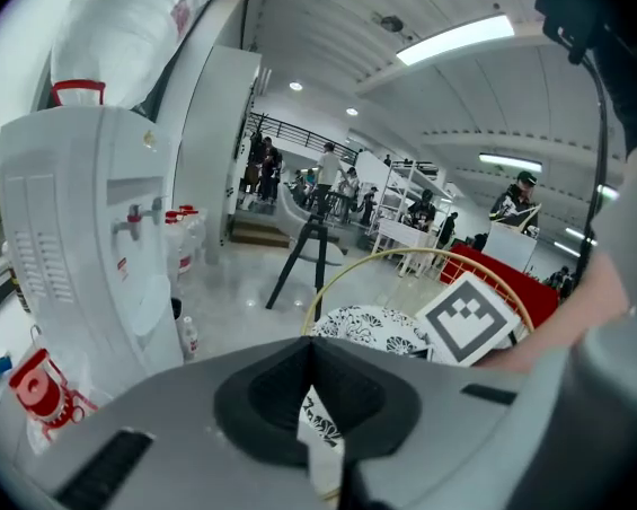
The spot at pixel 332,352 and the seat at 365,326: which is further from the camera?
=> Probably the seat at 365,326.
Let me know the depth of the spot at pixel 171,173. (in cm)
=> Estimated at 97.1cm.
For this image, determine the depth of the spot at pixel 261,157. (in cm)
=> I'd estimate 269.9cm.
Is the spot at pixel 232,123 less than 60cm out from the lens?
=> no
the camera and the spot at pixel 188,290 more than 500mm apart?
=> yes
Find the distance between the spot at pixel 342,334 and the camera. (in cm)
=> Roughly 40.2cm.
